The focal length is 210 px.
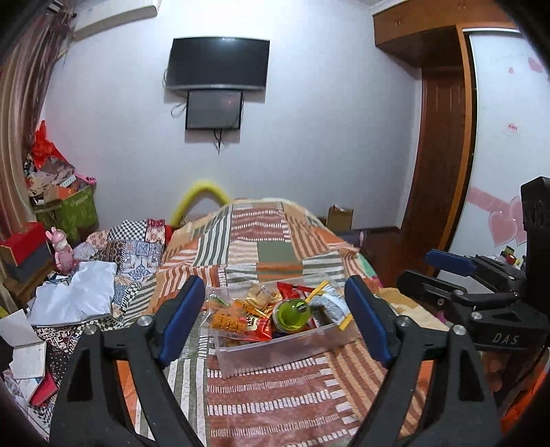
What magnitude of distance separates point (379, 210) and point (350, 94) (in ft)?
4.21

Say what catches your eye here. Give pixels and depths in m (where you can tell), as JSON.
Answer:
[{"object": "bed", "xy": [275, 406]}, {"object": "bin", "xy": [275, 354], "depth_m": 0.270}, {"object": "TV", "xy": [217, 62], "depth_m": 1.145}, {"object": "cup", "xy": [292, 314], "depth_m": 0.288}]

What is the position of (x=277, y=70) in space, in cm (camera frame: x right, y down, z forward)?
(1.5, -118.1, 134.0)

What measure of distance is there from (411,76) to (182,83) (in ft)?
7.73

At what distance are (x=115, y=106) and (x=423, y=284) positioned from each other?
6.218 ft

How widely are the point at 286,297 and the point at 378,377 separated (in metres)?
0.22

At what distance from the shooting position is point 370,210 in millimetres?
2114

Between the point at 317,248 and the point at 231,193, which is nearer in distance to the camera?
the point at 317,248

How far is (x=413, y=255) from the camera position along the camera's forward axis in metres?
1.88

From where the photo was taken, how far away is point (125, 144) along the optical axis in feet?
4.06

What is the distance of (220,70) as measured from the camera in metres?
1.18

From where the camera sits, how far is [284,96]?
1.45 metres

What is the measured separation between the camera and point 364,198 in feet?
6.65

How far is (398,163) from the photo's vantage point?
1.98 m

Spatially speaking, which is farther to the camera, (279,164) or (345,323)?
(279,164)

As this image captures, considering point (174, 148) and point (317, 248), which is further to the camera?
point (174, 148)

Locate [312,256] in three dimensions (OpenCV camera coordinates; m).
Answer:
(0.108, 0.102, 0.618)

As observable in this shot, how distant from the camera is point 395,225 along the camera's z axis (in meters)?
2.32
